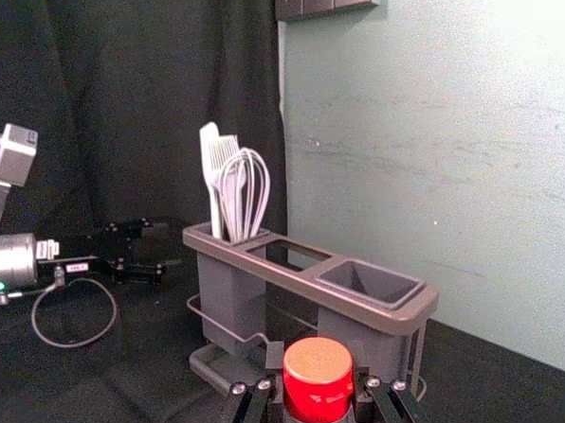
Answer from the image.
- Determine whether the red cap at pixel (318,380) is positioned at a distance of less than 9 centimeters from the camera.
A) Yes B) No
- B)
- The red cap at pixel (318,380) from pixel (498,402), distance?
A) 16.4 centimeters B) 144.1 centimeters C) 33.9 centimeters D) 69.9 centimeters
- C)
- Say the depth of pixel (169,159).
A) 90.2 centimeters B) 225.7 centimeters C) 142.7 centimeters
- A)
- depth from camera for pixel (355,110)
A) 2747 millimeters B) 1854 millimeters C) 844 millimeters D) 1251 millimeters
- C)
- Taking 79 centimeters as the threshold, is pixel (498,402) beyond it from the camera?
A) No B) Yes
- A)
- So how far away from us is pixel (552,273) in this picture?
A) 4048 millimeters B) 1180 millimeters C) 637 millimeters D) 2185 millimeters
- C)
